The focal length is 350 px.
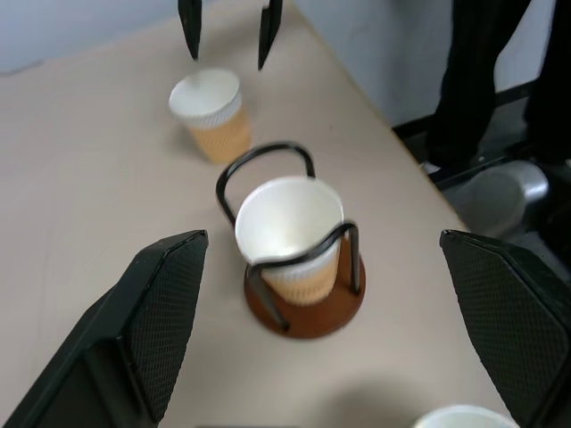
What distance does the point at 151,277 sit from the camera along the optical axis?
0.068 meters

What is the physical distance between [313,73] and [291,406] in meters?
0.372

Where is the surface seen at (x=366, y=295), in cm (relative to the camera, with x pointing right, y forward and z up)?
(6.6, 28.8, -6.6)

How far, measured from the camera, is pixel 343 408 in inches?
9.77

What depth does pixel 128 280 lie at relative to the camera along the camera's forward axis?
0.228 feet

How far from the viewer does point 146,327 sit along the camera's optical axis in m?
0.065

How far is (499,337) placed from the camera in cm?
7.6

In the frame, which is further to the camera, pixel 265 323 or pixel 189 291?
pixel 265 323

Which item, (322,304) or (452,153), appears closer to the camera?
(322,304)

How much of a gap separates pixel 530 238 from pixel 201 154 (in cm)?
42.0

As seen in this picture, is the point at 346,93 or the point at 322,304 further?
the point at 346,93

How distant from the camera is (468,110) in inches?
35.40

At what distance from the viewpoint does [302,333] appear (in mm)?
276

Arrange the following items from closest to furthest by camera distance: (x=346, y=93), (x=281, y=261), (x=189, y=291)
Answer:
(x=189, y=291)
(x=281, y=261)
(x=346, y=93)

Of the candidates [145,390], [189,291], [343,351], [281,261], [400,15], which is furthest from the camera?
[400,15]

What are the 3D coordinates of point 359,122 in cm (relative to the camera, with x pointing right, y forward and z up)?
(8.2, 39.0, 10.4)

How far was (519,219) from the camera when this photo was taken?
420 millimetres

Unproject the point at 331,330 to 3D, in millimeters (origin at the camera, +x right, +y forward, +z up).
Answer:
(35, 273, -89)

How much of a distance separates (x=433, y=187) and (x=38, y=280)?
39.7cm

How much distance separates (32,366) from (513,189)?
0.525 m

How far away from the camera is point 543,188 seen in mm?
397

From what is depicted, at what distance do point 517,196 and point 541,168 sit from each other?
0.140ft

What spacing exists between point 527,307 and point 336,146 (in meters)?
0.324
